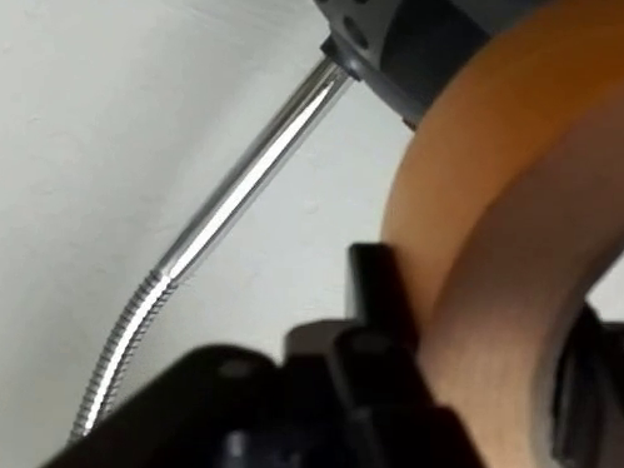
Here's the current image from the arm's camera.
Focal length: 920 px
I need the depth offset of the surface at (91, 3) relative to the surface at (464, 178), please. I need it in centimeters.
28.3 centimeters
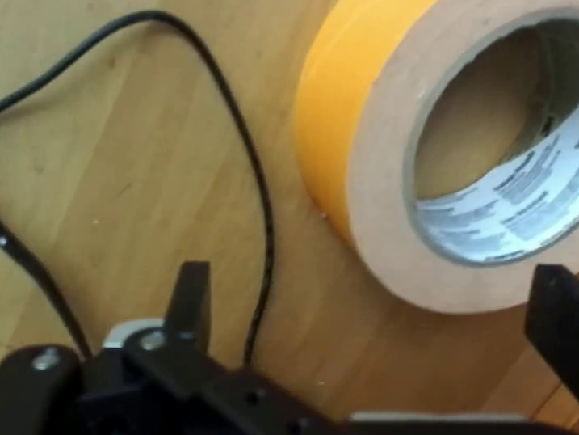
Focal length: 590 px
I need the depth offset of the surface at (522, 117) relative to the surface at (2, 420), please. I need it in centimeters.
15.1 centimeters
